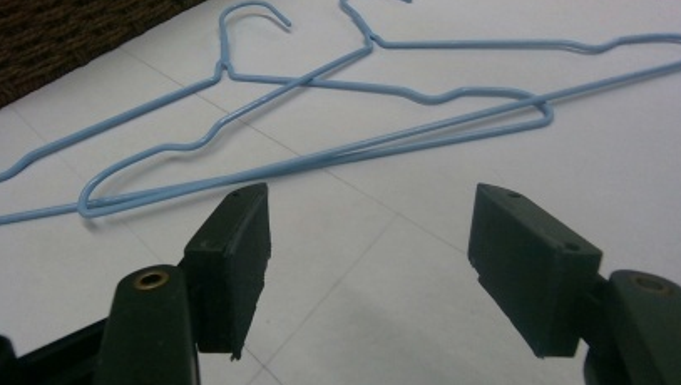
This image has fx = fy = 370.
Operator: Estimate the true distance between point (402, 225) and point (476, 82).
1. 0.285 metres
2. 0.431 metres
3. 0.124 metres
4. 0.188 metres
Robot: 3
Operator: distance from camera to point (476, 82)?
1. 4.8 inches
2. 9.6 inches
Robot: 2
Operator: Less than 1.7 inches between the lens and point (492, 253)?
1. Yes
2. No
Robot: 2
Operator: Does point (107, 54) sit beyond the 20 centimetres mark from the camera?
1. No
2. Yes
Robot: 2
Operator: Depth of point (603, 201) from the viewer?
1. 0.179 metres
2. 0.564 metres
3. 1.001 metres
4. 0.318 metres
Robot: 1
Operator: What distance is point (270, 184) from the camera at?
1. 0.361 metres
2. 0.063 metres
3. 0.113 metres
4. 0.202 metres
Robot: 4
